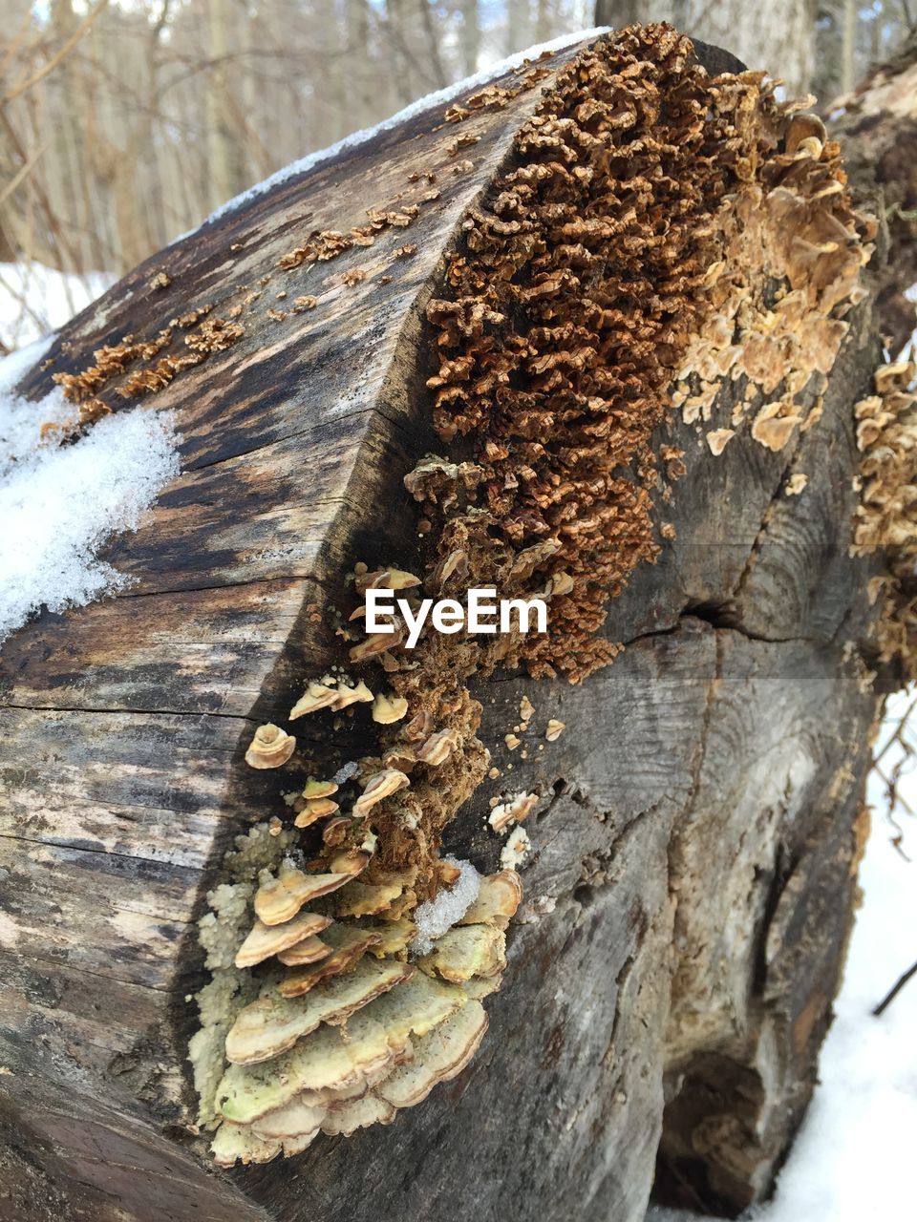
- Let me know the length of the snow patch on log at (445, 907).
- It's 34 millimetres long.
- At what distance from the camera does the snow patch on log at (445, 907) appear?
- Looks like 326 millimetres.
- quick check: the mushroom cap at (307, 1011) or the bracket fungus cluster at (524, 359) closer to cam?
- The mushroom cap is nearer the lens.
